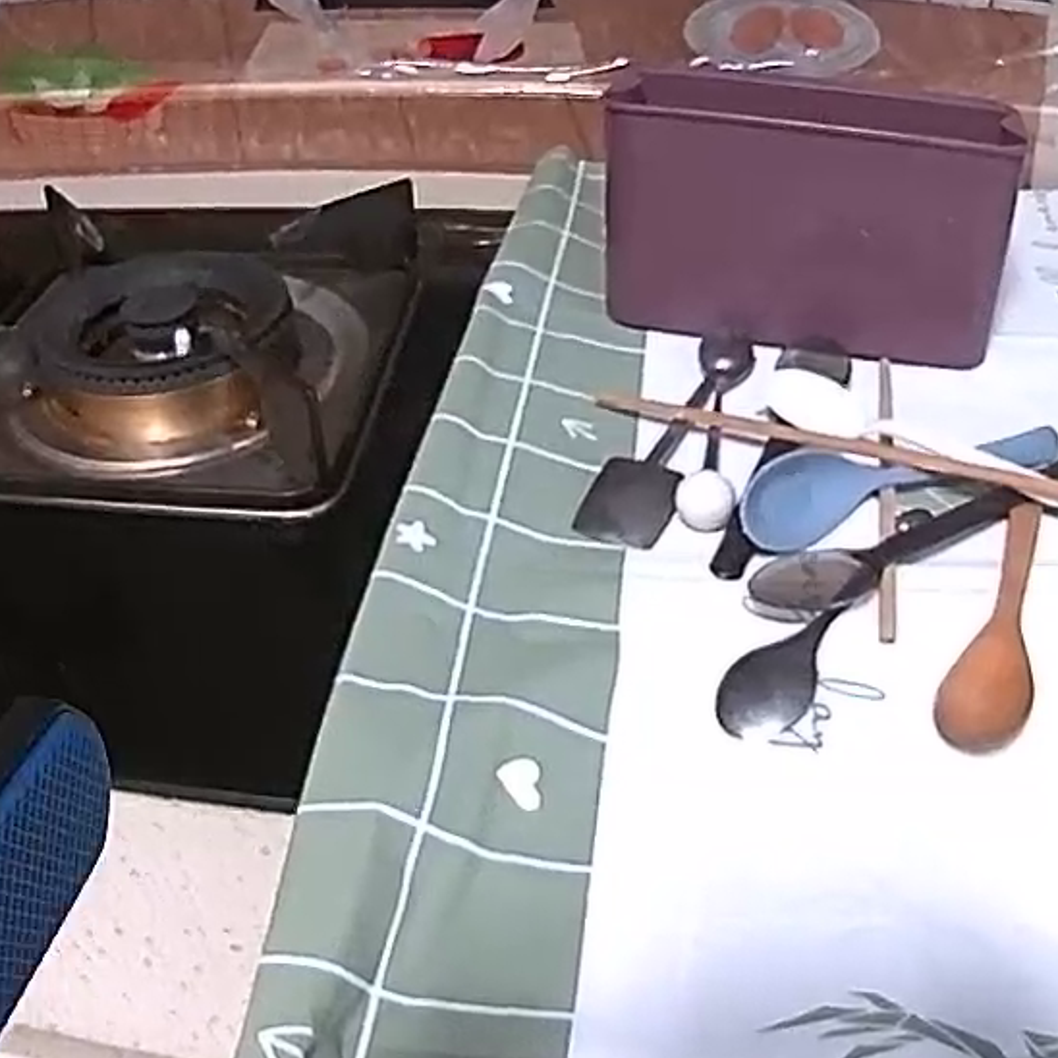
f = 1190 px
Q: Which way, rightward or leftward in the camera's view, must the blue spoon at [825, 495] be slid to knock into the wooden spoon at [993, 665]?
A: rightward
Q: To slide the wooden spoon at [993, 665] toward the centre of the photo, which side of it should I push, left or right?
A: right
